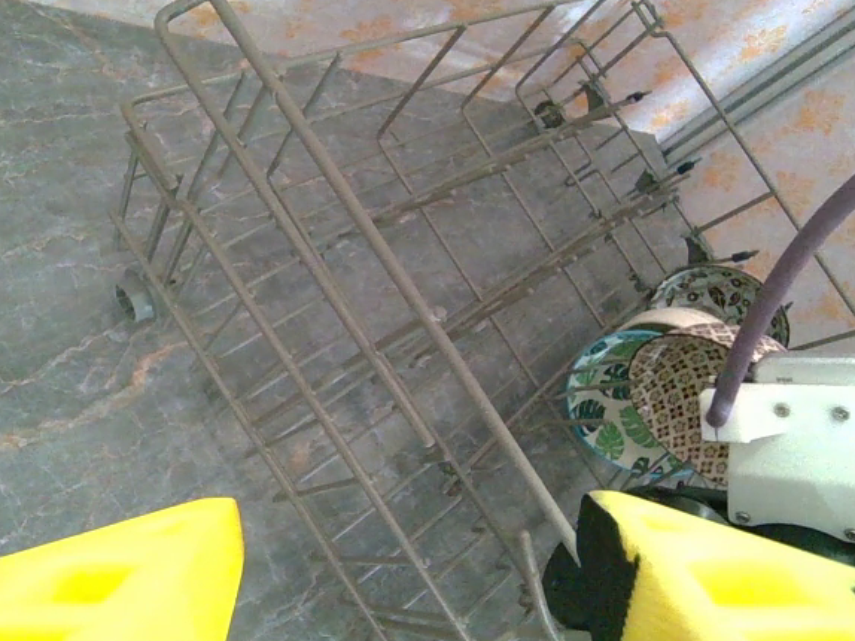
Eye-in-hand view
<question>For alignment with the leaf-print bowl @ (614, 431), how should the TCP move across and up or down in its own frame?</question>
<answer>Right 6.9 inches; down 9.5 inches</answer>
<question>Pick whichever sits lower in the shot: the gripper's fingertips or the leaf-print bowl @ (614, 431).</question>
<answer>The gripper's fingertips</answer>
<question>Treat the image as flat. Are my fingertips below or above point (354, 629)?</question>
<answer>Above</answer>
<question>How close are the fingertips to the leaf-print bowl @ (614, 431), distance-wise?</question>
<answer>Approximately 17.7 inches</answer>
